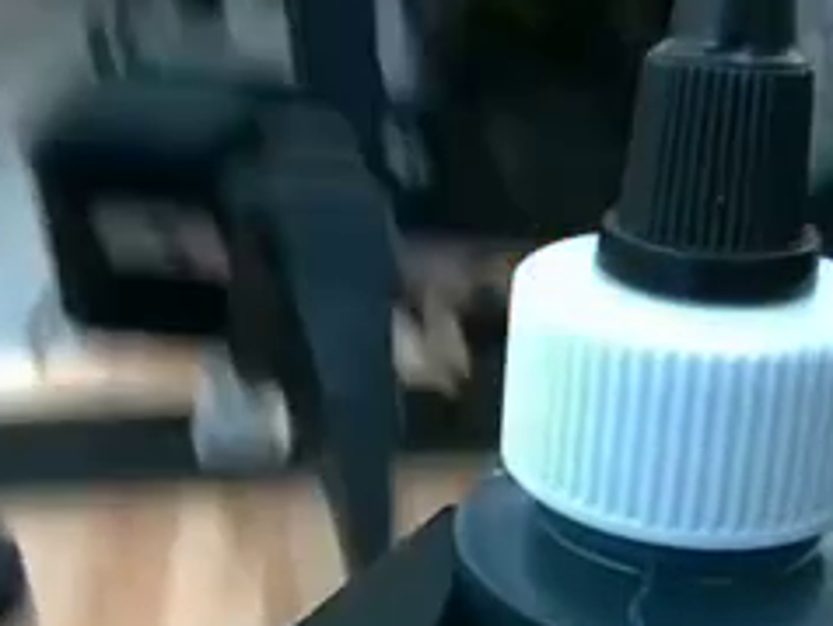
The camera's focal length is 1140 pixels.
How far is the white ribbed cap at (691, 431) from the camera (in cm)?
8.0
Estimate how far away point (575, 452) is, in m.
0.08
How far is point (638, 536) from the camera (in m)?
0.08
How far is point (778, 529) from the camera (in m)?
0.08
